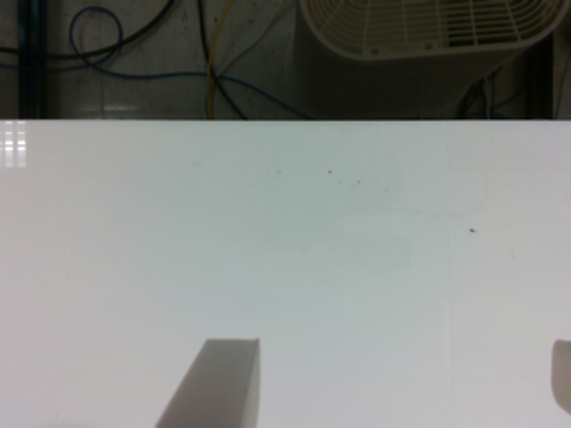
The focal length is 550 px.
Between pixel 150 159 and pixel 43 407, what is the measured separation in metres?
0.148

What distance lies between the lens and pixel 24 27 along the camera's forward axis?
1.221 metres

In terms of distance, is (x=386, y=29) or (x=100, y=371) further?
(x=386, y=29)

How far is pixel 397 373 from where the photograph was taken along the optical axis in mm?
303

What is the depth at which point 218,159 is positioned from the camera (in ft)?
0.986

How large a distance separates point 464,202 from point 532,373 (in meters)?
0.101

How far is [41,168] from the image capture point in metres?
0.300

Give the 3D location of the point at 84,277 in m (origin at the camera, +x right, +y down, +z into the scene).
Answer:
(-0.110, 0.035, 0.301)

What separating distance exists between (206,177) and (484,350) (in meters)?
0.180

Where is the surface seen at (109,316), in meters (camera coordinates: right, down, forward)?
(-0.097, 0.057, 0.302)

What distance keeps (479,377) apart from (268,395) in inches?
4.58

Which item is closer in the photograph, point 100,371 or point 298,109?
point 100,371

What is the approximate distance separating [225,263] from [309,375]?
7.7 centimetres

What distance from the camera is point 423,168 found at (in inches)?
11.87

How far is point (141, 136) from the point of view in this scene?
0.300m

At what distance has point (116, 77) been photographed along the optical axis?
4.043 ft

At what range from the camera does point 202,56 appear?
1.231 meters

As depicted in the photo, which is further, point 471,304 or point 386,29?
point 386,29

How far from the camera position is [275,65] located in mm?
1215

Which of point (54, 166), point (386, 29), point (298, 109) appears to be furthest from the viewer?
point (298, 109)

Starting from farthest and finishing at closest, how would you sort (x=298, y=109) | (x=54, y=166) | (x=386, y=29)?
(x=298, y=109), (x=386, y=29), (x=54, y=166)

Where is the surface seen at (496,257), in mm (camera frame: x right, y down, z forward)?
(115, 25, 302)

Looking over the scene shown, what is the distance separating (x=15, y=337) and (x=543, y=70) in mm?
1193
